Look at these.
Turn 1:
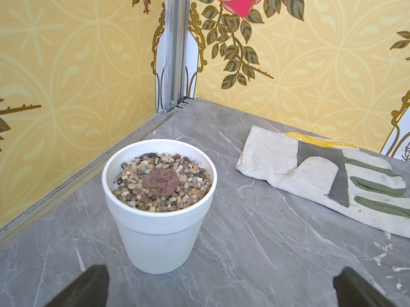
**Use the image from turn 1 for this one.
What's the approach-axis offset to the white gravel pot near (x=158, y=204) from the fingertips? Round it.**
0.08 metres.

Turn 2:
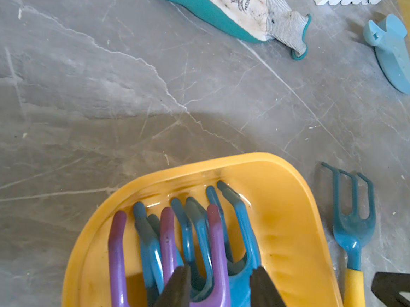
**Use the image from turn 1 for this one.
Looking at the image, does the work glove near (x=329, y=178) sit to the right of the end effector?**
Yes.

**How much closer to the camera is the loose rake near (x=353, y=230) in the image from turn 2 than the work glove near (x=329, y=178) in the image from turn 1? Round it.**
0.09 metres.

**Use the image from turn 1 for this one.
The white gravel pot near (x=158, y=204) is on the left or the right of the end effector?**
Left.

